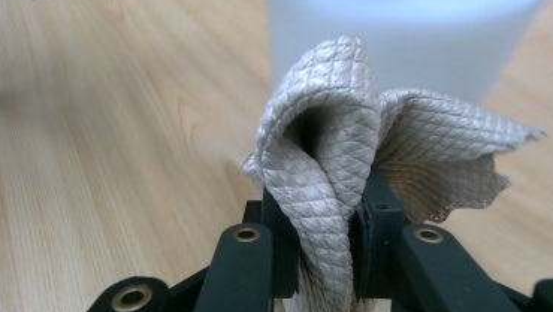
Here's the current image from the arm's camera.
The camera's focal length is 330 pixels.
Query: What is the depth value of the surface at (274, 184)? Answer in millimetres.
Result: 77 millimetres
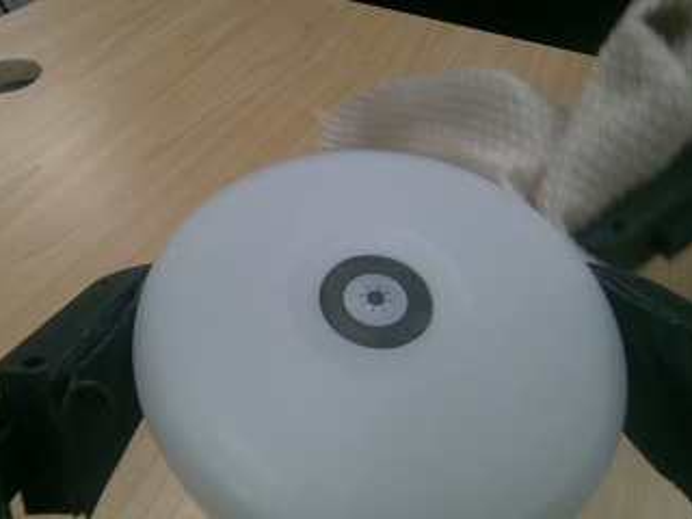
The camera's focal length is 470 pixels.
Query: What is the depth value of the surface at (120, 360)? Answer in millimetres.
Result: 73 millimetres
